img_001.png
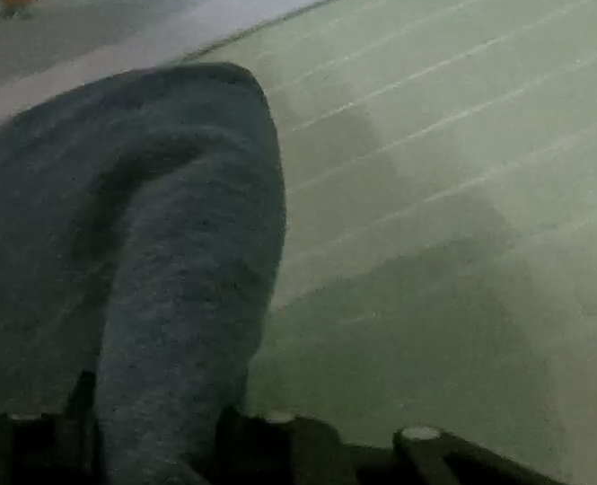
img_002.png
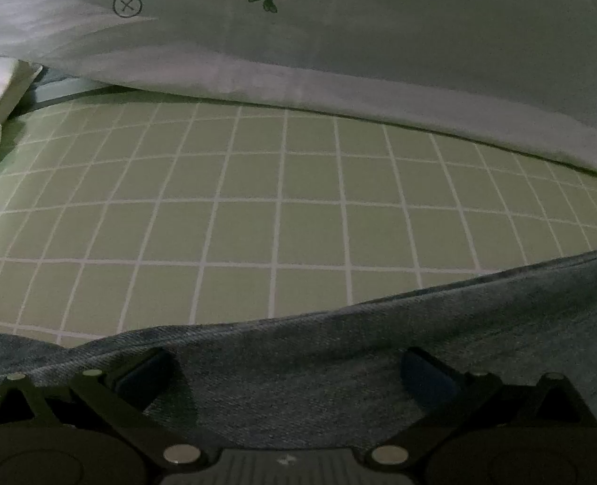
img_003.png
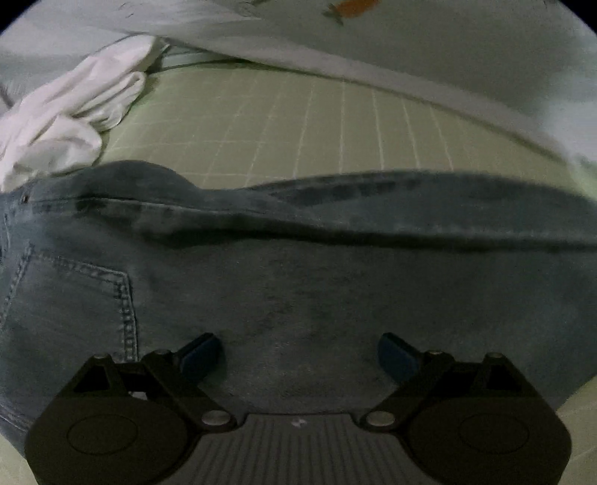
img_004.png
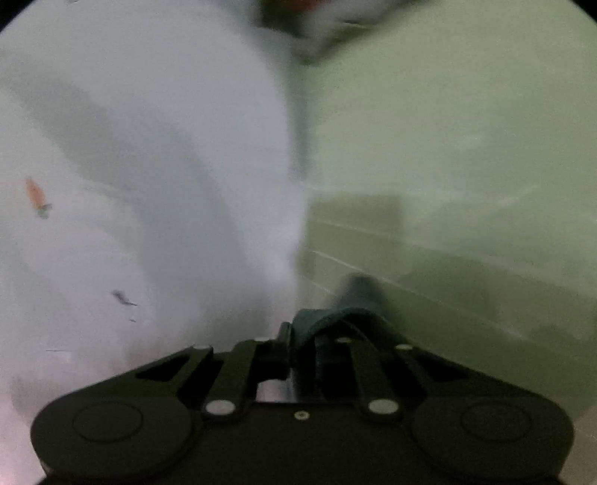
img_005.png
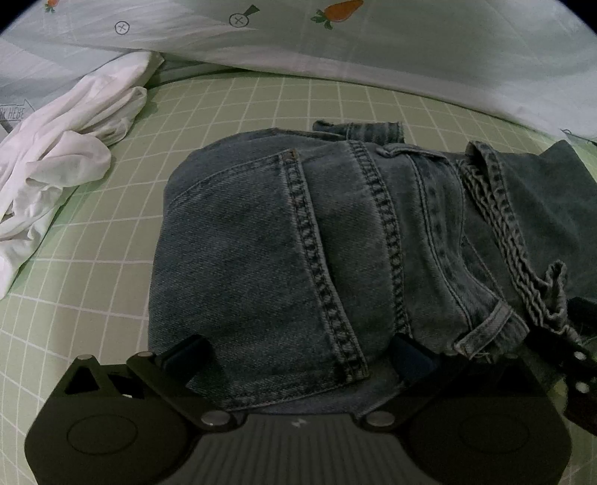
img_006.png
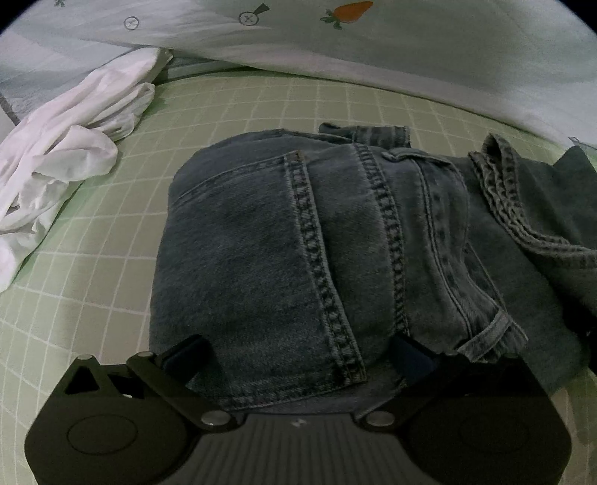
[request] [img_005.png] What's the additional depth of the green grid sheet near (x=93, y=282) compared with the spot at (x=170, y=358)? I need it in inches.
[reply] Just about 3.8 inches.
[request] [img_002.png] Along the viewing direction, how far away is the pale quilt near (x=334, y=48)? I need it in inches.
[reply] 9.4 inches.
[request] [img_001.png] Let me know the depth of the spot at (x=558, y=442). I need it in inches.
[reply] Depth: 8.0 inches.
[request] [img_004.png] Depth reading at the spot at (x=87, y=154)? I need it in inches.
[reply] 8.6 inches from the camera.
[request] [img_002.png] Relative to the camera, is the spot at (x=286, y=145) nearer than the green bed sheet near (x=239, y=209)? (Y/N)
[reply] N
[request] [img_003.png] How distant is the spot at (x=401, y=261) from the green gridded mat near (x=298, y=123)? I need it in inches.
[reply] Approximately 7.3 inches.
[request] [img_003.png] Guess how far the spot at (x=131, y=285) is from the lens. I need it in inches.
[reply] The spot at (x=131, y=285) sits about 6.1 inches away.
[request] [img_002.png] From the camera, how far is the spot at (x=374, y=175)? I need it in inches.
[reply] That's 8.8 inches.
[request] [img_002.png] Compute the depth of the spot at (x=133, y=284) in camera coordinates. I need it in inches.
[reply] Somewhere near 6.7 inches.
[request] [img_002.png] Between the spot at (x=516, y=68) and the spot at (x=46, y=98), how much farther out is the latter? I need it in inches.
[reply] by 3.4 inches
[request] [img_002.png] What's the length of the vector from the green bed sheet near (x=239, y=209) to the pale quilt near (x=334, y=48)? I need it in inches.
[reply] Just about 5.8 inches.
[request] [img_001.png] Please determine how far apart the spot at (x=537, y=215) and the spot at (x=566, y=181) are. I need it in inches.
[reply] About 0.9 inches.
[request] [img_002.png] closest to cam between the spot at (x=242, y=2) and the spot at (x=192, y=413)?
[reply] It looks like the spot at (x=192, y=413) is nearer.
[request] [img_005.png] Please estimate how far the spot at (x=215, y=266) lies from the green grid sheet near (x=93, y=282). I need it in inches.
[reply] Somewhere around 5.9 inches.
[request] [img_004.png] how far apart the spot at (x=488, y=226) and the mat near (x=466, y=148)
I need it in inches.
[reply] They're about 2.2 inches apart.
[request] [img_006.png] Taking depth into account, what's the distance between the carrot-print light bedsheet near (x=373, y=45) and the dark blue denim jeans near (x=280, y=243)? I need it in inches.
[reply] Roughly 13.0 inches in a straight line.
